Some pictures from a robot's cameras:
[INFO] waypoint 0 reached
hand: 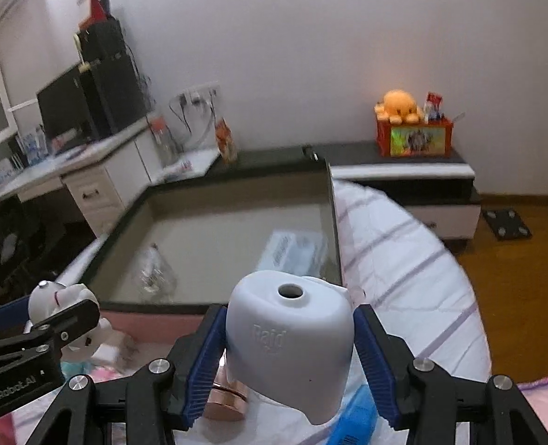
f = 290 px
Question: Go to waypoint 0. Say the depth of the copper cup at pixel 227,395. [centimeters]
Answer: The copper cup at pixel 227,395 sits about 16.7 centimetres away.

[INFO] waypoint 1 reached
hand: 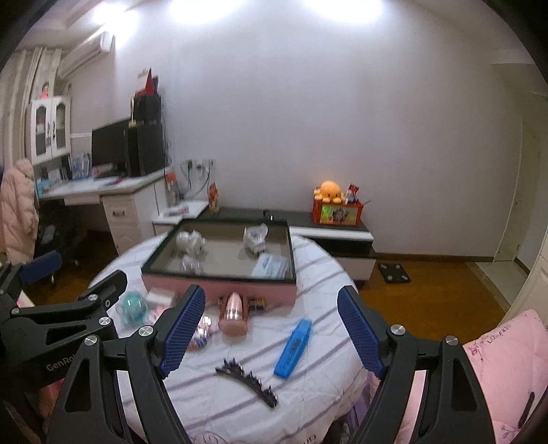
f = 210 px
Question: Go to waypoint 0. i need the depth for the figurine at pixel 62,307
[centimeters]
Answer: Close to 13.4 centimetres.

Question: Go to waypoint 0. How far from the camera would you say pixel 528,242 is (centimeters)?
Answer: Maybe 106.7 centimetres.

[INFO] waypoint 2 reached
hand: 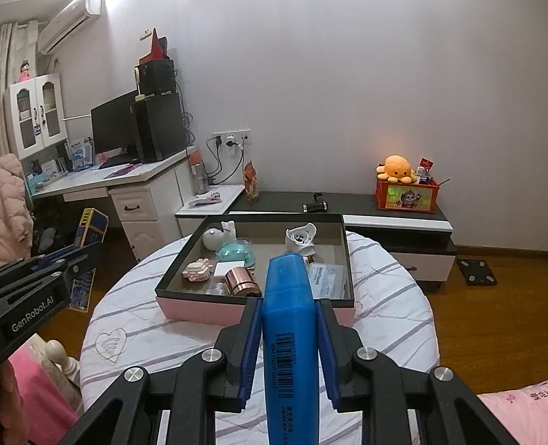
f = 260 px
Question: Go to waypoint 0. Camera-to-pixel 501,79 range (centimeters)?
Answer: 97.6 centimetres, roughly.

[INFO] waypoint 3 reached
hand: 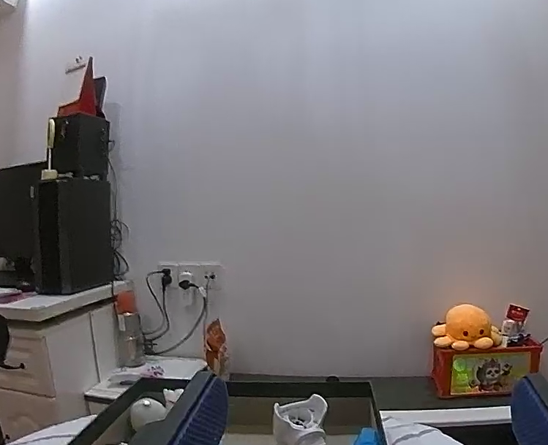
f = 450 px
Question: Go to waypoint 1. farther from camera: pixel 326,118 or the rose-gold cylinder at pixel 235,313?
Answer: Pixel 326,118 is more distant.

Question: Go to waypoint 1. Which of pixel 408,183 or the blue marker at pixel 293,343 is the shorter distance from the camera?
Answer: The blue marker at pixel 293,343 is the nearer one.

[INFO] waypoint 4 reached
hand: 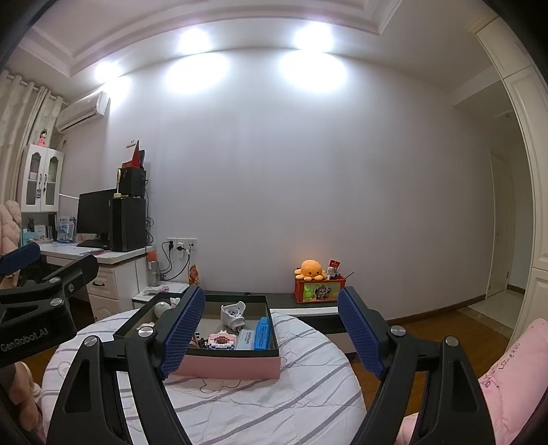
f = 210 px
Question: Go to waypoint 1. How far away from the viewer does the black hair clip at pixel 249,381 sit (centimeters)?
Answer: 21.8 centimetres, roughly.

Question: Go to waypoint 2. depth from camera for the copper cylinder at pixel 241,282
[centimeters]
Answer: I'd estimate 35.6 centimetres.

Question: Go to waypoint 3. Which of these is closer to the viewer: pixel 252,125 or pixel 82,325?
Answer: It's pixel 82,325.

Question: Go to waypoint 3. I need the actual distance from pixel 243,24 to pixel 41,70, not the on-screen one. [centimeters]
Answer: Close to 95.8 centimetres.

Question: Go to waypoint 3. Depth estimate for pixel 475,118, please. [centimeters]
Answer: Close to 140.9 centimetres.

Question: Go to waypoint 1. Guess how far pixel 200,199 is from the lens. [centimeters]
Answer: Somewhere near 160.0 centimetres.

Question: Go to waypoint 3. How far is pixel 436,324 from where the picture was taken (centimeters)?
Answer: Maybe 138.5 centimetres.

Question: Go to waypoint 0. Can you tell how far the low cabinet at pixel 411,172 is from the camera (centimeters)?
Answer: The low cabinet at pixel 411,172 sits about 102.5 centimetres away.

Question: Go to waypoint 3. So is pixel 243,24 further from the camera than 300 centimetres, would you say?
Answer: no

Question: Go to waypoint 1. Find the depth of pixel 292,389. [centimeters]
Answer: Maybe 21.2 centimetres.

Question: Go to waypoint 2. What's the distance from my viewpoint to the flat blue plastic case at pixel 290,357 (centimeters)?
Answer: The camera is 9.5 centimetres from the flat blue plastic case at pixel 290,357.

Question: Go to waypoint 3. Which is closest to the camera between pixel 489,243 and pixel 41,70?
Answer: Pixel 489,243 is nearer the lens.

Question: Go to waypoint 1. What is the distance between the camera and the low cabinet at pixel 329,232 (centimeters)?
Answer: Around 129.7 centimetres.

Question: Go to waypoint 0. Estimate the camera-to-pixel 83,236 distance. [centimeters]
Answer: The camera is 200.2 centimetres from pixel 83,236.

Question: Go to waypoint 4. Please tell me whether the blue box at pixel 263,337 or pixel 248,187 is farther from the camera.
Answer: Pixel 248,187 sits farther back.

